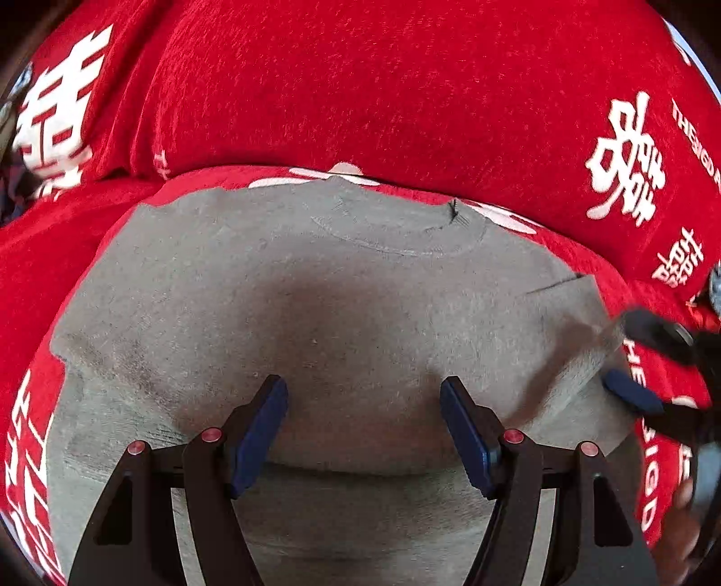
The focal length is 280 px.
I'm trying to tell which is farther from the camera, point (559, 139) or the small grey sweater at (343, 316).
point (559, 139)

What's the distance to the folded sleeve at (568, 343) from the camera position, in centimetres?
16

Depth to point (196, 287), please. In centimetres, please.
15

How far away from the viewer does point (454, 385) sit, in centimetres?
11

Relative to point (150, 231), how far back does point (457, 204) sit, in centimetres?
7

